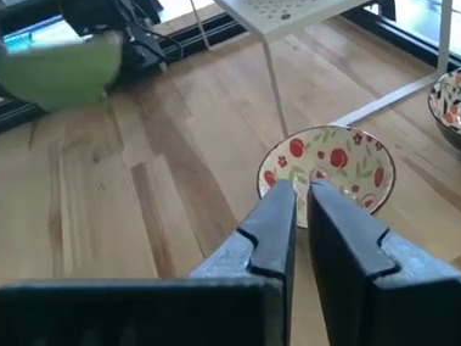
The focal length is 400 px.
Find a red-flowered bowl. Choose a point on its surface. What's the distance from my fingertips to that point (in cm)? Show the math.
Where the fingertips would meet: pixel (304, 195), depth ≈ 10.9 cm
Red-flowered bowl: pixel (330, 152), depth ≈ 39.9 cm
Forward = object depth − fingertip depth = 39.9 − 10.9 = 29.0 cm
Right of the fingertips ≈ 5.4 cm
Down from the fingertips ≈ 0.7 cm
Distance = √(forward² + right² + down²) = √(29.0² + 5.4² + 0.7²) = 29.5 cm
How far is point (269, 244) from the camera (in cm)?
6.9
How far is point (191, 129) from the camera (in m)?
0.53
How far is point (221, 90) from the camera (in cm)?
58.7
